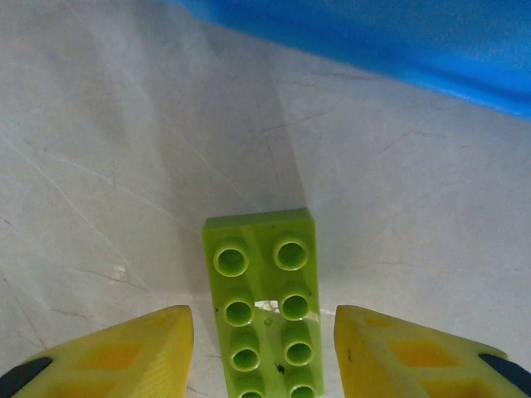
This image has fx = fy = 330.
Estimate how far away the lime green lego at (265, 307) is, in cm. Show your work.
Real size ≈ 3.1 cm
Edges: (215, 313), (318, 302)
Apparent size = √((318 - 215)² + (313 - 302)²) = 104 px
Depth = focal length · real size / apparent size = 330 · 3.1 / 104 = 9.8 cm
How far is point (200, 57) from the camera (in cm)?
8.5
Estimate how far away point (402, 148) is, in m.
0.094
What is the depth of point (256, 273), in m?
0.092
